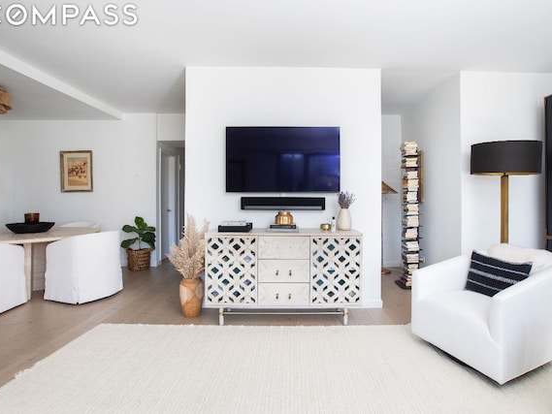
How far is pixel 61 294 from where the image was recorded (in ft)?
11.2

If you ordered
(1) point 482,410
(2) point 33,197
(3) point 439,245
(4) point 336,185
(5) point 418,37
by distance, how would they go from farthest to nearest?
(2) point 33,197, (3) point 439,245, (4) point 336,185, (5) point 418,37, (1) point 482,410

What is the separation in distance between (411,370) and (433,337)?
32 cm

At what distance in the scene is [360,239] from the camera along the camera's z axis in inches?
109

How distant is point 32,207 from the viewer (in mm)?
5203

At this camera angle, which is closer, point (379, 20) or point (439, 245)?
point (379, 20)

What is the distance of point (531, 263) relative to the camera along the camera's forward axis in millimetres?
2084

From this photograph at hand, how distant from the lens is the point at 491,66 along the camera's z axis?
314 centimetres

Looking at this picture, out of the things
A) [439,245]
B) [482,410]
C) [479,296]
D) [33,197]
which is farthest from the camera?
[33,197]

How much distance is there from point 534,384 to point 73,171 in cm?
600

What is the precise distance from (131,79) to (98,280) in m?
2.25

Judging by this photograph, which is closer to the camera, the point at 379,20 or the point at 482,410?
the point at 482,410

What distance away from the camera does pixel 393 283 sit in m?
4.07

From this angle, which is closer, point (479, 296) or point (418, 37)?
point (479, 296)

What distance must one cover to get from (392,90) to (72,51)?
3.42m

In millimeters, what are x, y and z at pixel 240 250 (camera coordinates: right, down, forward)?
(-313, 386, 2811)

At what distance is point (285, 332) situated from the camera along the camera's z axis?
8.57 ft

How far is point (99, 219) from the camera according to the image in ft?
17.1

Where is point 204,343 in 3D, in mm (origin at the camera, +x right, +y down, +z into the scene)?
(-540, 1037, 2425)

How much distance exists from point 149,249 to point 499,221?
4.77 metres

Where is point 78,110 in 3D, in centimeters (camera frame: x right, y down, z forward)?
(-275, -135, 453)

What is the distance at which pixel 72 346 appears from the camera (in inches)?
94.5

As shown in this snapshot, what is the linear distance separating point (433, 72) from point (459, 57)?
36cm
